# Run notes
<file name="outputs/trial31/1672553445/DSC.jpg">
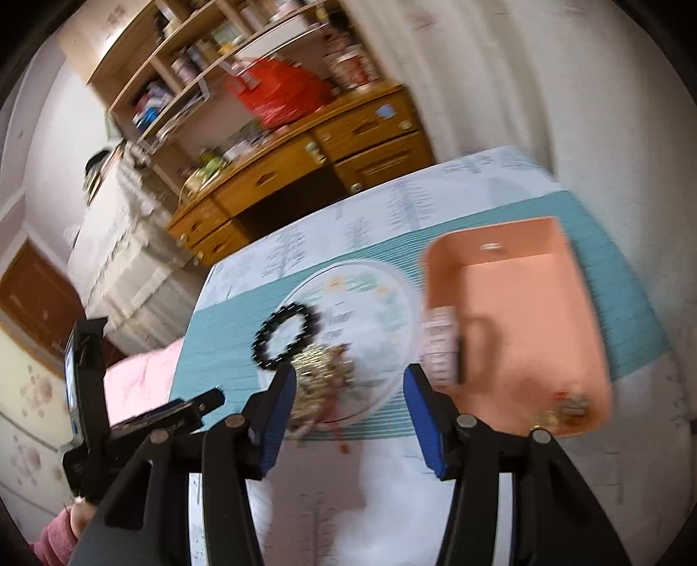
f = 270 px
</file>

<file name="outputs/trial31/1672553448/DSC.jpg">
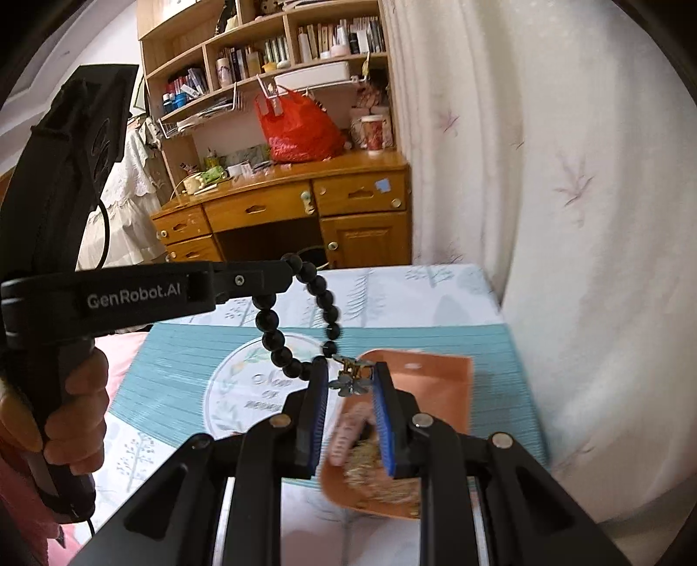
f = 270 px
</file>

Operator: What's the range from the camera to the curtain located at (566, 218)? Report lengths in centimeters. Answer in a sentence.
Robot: The camera is 17.2 centimetres from the curtain located at (566, 218).
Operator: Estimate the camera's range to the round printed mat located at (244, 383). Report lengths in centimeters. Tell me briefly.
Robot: Looks like 34.0 centimetres.
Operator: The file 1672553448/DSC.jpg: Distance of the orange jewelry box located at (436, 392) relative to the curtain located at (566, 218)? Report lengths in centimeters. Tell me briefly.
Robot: 23.8 centimetres
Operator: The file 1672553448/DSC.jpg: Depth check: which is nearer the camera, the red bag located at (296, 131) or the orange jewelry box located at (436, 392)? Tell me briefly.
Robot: The orange jewelry box, it seems.
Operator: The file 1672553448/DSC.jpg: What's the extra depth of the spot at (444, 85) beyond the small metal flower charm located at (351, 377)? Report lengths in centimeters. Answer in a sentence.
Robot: I'd say 26.9 centimetres.
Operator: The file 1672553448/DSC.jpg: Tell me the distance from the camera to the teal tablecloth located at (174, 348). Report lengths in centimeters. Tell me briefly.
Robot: Somewhere near 40.8 centimetres.
